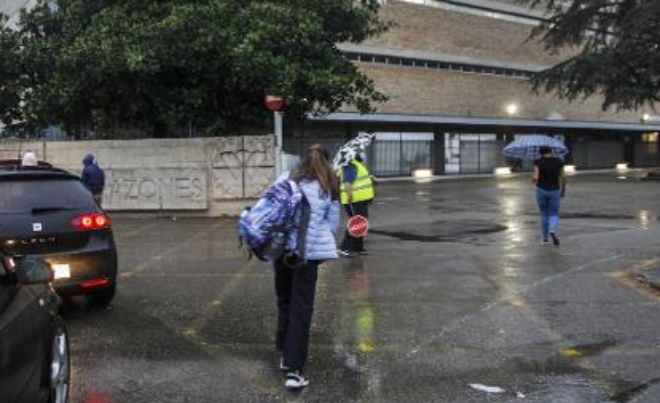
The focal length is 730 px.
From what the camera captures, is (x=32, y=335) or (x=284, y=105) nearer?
(x=32, y=335)

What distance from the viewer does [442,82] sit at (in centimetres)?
4011

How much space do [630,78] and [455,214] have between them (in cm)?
1853

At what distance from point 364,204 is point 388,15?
28.8 meters

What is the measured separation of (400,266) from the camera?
388 inches

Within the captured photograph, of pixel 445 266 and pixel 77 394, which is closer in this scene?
pixel 77 394

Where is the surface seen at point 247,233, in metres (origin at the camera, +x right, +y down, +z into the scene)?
(-0.55, 0.21, 4.86)

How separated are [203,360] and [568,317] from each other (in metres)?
3.47

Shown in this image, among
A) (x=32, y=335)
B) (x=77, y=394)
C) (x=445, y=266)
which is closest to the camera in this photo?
(x=32, y=335)

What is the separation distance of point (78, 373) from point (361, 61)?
107 ft

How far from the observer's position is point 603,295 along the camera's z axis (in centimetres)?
794

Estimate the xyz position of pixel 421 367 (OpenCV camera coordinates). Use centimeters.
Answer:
(66, 120, 544)

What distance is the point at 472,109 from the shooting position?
4141 cm

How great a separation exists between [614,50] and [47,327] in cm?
3134

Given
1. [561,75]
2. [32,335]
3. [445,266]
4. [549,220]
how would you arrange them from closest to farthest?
[32,335], [445,266], [549,220], [561,75]

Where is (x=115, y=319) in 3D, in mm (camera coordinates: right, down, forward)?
(-2039, 1124, 6846)

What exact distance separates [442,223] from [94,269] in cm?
939

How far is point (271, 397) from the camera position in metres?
4.75

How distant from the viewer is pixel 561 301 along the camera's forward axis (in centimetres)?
766

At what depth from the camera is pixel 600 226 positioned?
47.5 ft

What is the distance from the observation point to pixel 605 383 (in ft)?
16.8

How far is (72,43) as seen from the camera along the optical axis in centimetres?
1680
